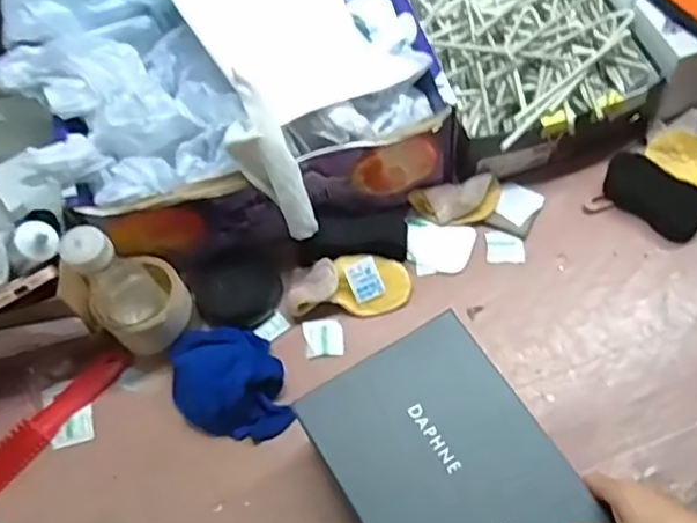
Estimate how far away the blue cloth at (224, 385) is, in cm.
69.7
